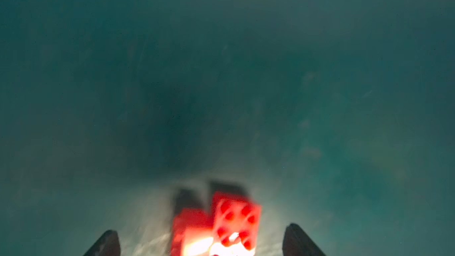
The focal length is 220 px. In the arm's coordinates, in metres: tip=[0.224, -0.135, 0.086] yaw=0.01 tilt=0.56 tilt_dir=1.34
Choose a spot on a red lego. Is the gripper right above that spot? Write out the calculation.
Red lego: at (216, 240)
Going straight down, the gripper lands at: (179, 183)
Gap right in the picture ≈ 0.024 m
Gap up in the picture ≈ -0.031 m
Picture right, in the arm's axes = (cos(yaw), sin(yaw)) = (cos(0.01), sin(0.01)) = (1.000, 0.010)
Picture up, in the arm's axes = (-sin(yaw), cos(yaw)) = (-0.010, 1.000)
Move = gap right × picture right + gap up × picture up = 0.024 × (1.000, 0.010) + (-0.031) × (-0.010, 1.000) = (0.024, -0.031) m
Goal = tip + move = (0.224, -0.135) + (0.024, -0.031) = (0.248, -0.166) m
Distance to move = √(0.024² + (-0.031)²) = 0.039 m
Lined up (within 0.02 m)? 0.039 ≥ 0.02, so no
